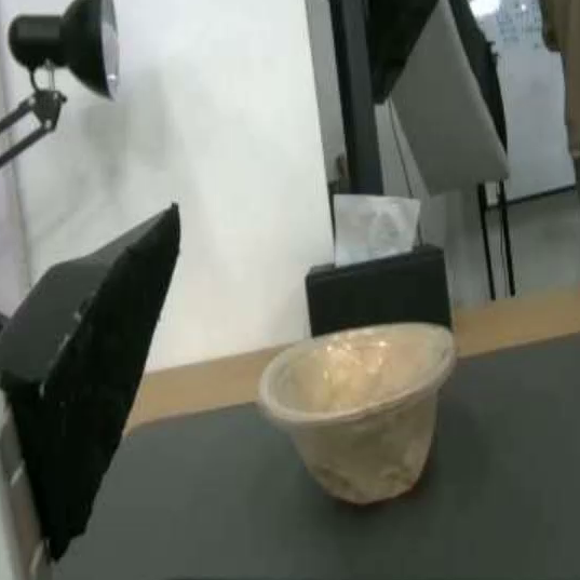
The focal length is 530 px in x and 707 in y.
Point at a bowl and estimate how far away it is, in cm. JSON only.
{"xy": [356, 410], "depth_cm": 31.2}
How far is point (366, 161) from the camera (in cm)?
107.3
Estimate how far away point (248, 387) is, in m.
0.708
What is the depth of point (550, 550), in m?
0.304
